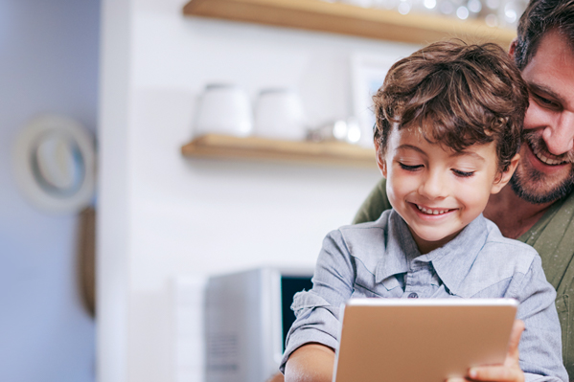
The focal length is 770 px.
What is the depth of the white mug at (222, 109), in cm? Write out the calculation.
Opposite edges: (193, 116), (252, 116)
Actual size ≈ 18.4 cm
Apparent size = 252 - 193 = 59 px
Depth = focal length × actual size / apparent size = 770 × 18.4 / 59 = 240.1 cm
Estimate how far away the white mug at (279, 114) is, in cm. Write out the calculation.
Opposite edges: (253, 114), (305, 114)
Actual size ≈ 16.9 cm
Apparent size = 305 - 253 = 52 px
Depth = focal length × actual size / apparent size = 770 × 16.9 / 52 = 250.2 cm
